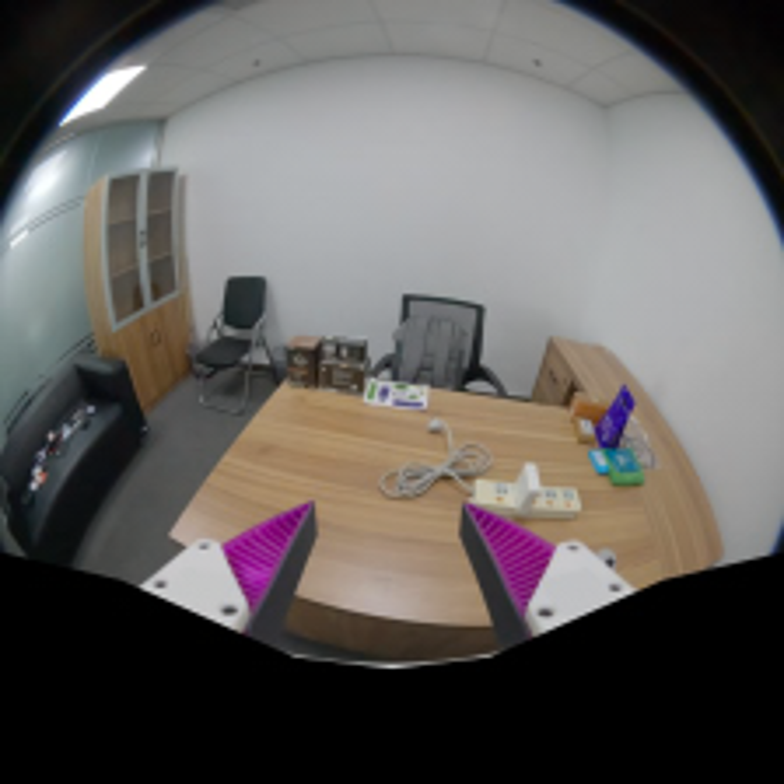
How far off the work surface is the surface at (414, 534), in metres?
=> 0.000 m
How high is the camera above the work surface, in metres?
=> 0.531 m
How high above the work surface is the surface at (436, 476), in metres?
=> 0.020 m
